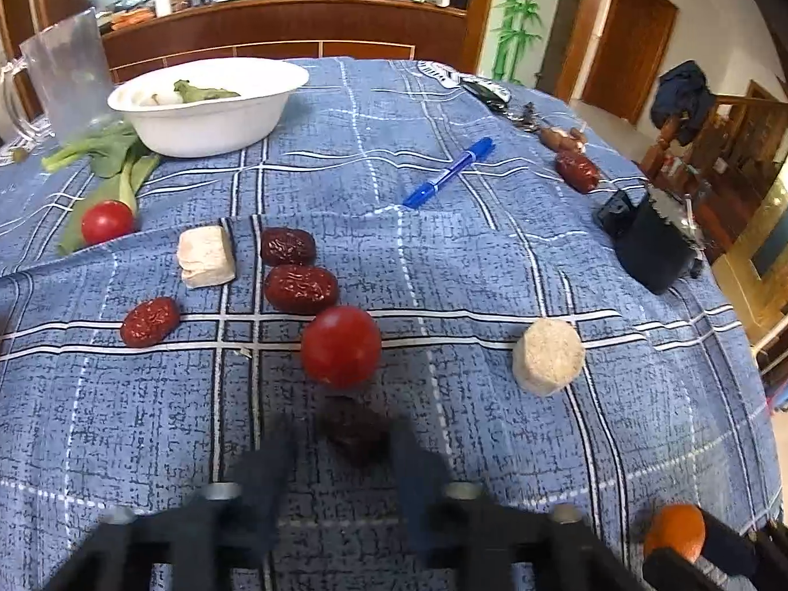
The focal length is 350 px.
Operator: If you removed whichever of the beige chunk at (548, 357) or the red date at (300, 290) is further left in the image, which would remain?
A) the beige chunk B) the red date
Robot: A)
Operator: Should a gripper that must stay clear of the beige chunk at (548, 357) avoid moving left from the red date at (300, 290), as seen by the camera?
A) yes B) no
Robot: B)
